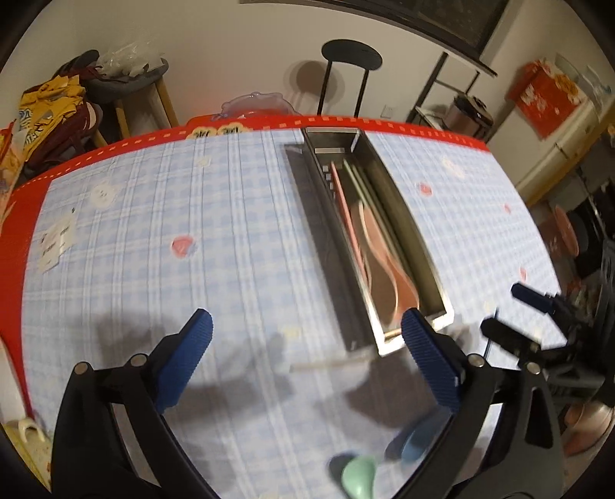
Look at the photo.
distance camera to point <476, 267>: 29.5 cm
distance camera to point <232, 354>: 19.7 cm
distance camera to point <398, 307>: 21.7 cm
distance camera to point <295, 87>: 96.4 cm
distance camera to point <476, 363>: 6.2 cm
